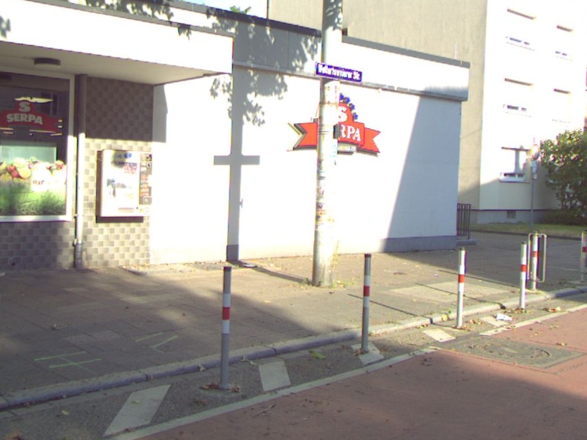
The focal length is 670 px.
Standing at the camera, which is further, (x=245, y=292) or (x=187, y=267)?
(x=187, y=267)

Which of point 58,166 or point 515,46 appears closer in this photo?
point 58,166

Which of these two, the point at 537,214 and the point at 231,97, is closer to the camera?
the point at 231,97

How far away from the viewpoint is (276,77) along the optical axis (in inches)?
507

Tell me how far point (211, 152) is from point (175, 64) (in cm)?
290

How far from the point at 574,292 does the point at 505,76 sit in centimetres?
1869

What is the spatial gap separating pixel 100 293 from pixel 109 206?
2.37 metres

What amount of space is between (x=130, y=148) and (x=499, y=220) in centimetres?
2142

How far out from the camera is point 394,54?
1515 centimetres

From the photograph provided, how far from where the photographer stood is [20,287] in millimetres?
8229

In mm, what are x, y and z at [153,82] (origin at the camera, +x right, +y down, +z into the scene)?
(-2334, -2220, 10897)

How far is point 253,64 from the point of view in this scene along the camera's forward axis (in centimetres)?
1243

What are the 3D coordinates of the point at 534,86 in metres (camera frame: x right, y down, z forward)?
(10.08, -5.53, 31.05)

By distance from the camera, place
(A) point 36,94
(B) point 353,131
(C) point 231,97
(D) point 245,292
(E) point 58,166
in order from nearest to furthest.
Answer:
(D) point 245,292 → (E) point 58,166 → (A) point 36,94 → (C) point 231,97 → (B) point 353,131

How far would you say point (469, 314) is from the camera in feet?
30.7

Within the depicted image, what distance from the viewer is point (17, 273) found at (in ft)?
29.7

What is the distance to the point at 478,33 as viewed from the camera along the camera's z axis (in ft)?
92.9

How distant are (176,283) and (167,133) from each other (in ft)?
9.53

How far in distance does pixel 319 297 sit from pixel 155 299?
2.26 metres

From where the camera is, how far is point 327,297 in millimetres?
9284

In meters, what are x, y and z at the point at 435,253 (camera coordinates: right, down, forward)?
(3.07, 0.71, 15.93)

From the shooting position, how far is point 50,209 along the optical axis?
9.71 m

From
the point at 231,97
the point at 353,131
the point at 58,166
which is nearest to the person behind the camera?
the point at 58,166
